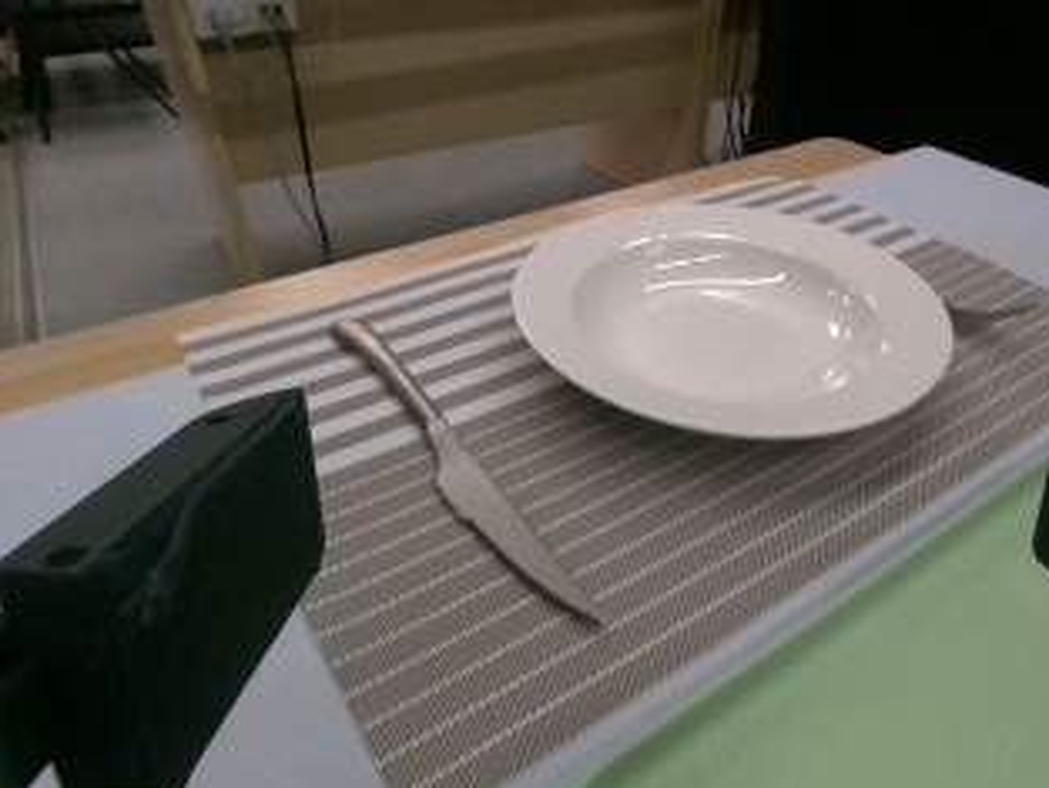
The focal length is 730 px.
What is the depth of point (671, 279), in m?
0.42
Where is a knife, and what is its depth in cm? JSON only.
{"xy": [467, 491], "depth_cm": 29.6}
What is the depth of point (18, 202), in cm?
213.2
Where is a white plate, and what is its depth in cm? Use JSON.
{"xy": [725, 316], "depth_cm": 40.1}
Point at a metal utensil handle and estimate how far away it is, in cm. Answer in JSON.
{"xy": [356, 333], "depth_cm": 37.8}
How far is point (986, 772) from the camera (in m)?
0.21
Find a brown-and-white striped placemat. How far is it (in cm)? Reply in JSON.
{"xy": [692, 521], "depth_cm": 29.1}
